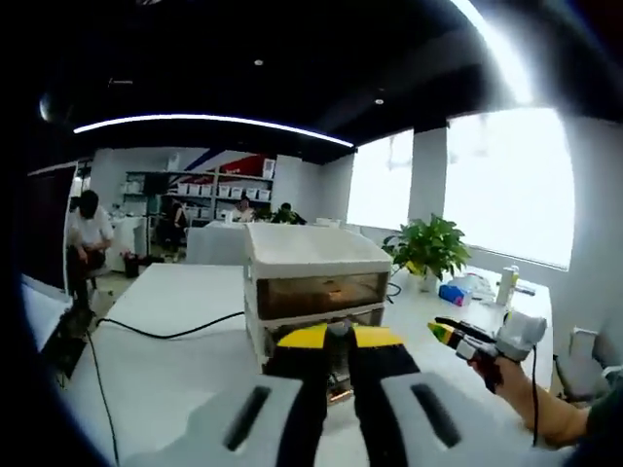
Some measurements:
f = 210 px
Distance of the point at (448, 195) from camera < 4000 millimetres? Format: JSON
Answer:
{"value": true}
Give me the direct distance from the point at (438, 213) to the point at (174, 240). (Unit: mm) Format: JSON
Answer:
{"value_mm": 4433}
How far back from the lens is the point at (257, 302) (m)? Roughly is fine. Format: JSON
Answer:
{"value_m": 0.25}
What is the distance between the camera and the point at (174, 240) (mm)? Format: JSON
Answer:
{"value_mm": 3027}
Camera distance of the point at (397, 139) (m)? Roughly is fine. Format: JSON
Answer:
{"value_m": 3.12}
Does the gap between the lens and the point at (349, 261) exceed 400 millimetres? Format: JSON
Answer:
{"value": false}
